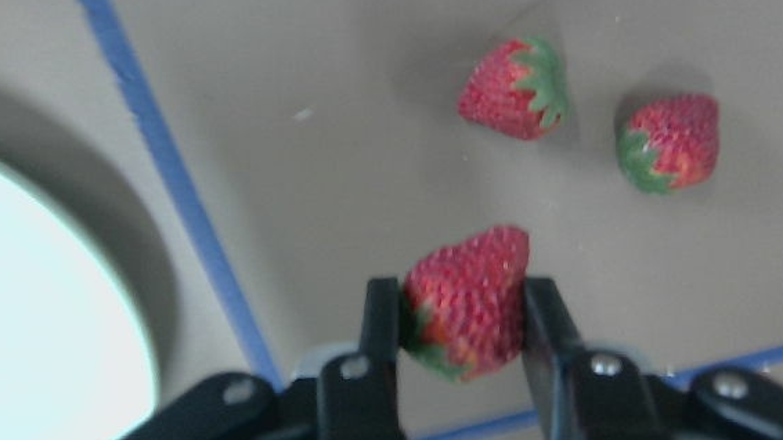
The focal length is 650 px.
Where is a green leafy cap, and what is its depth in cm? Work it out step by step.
Location: (439, 359)
Opposite edges: (400, 303), (451, 381)
Size in pixels = √((451 − 400)² + (381 − 303)²) = 93 px
Physical size ≈ 2.1 cm
Depth = focal length × physical size ÷ size in pixels = 650 × 2.1 ÷ 93 = 14.7 cm
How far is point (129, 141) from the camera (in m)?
0.220
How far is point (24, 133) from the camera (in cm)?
21.6
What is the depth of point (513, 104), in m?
0.195
